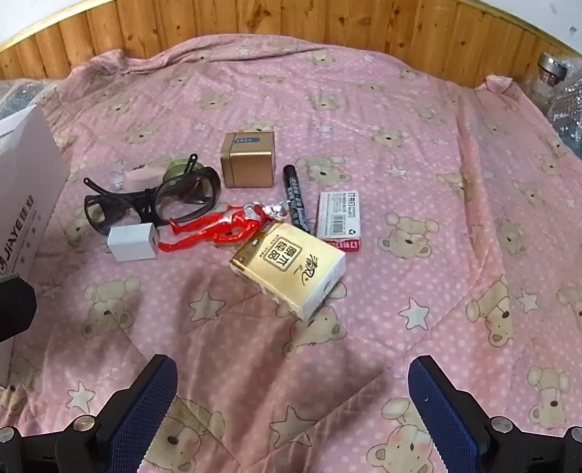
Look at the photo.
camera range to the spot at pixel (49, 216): 30 cm
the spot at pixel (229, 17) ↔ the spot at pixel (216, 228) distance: 54 cm
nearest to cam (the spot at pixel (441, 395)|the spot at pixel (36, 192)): the spot at pixel (441, 395)
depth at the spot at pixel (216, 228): 27 cm
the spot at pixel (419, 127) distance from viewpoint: 44 cm
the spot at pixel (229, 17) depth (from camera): 54 cm
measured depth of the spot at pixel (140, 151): 38 cm
